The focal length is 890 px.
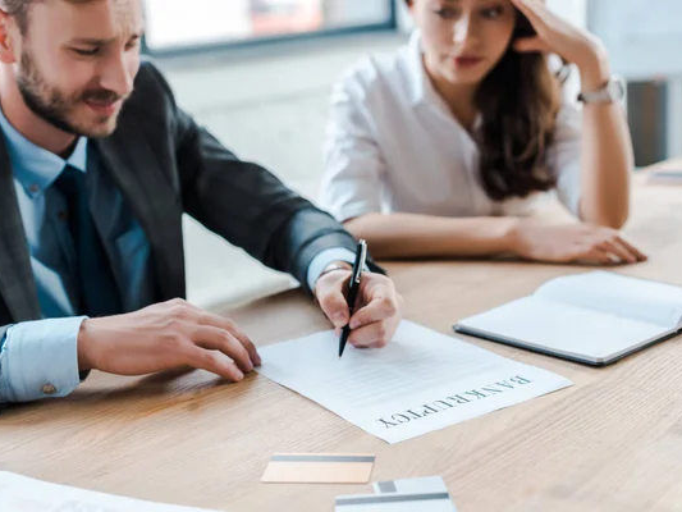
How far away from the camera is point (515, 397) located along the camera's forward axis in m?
0.96

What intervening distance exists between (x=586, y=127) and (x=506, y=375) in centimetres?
91

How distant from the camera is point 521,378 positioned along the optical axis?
3.33 feet

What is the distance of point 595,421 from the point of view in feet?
2.94

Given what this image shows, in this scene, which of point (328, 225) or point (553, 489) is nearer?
point (553, 489)

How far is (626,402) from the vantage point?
0.94 meters

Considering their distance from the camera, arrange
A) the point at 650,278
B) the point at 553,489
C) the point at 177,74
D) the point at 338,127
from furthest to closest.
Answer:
the point at 177,74
the point at 338,127
the point at 650,278
the point at 553,489

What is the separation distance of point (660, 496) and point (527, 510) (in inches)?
4.5

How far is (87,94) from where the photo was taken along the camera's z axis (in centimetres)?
132

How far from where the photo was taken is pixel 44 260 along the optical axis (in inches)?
54.9

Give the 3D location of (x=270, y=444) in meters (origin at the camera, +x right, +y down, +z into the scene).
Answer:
(-0.07, 0.19, 0.88)

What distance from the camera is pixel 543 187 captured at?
6.18ft

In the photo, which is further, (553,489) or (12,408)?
(12,408)

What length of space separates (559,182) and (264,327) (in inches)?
34.7

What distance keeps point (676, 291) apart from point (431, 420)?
545 mm

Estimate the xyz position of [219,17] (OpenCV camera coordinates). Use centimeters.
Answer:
(-42, -81, 305)

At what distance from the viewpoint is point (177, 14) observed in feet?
9.68

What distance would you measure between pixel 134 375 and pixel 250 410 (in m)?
0.18

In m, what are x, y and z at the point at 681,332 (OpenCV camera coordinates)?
(0.44, 0.10, 1.15)

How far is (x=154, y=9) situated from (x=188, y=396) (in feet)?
7.01

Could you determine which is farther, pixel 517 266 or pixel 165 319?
pixel 517 266

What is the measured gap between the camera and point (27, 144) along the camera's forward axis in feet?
4.44

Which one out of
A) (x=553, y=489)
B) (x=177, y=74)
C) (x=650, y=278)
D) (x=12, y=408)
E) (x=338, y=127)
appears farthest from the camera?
(x=177, y=74)
